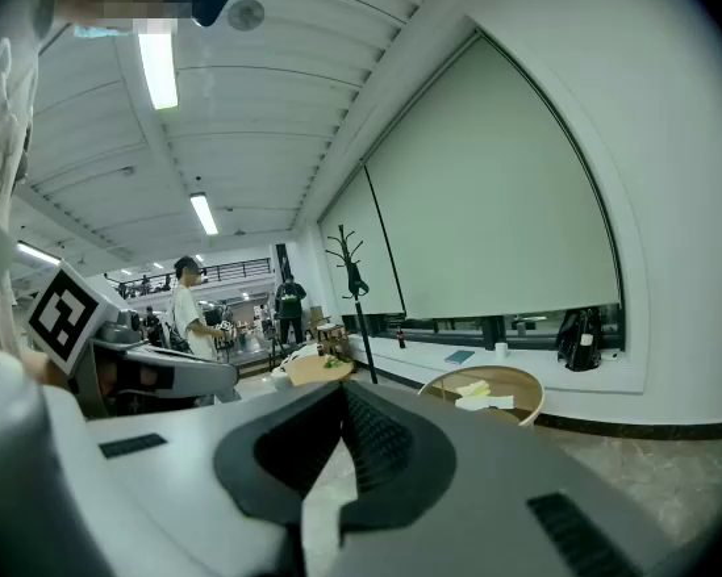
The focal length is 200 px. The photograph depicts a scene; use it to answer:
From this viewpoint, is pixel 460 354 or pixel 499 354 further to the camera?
pixel 460 354

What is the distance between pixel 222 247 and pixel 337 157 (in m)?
3.111

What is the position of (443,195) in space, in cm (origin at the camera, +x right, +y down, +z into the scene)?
(66.1, -73.2, 143.8)

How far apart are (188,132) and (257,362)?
3.643m

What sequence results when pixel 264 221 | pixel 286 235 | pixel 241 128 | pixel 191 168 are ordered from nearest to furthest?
pixel 241 128
pixel 191 168
pixel 264 221
pixel 286 235

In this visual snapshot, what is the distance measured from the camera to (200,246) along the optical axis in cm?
333.4

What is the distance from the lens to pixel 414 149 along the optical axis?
1.535 meters

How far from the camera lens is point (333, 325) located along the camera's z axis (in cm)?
293.7

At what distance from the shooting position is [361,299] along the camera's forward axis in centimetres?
282.6

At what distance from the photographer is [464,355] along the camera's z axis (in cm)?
144.1

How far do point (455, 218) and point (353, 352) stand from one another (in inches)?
90.72

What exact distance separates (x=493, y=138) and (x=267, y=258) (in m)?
4.815

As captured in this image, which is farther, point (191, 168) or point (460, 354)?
point (191, 168)

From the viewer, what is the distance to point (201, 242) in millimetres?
3342

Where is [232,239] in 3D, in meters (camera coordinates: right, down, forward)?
(-2.752, -1.053, 3.703)

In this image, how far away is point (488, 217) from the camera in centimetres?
118.8

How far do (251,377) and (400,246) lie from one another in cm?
327.7

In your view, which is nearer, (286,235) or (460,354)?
(460,354)

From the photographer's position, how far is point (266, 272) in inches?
179.65

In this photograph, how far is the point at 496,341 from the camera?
4.546 feet

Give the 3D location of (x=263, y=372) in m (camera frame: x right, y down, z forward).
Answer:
(-1.775, 1.567, 3.257)

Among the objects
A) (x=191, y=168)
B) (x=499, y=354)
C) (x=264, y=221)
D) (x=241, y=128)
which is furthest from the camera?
(x=264, y=221)

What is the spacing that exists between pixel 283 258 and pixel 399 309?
3489mm
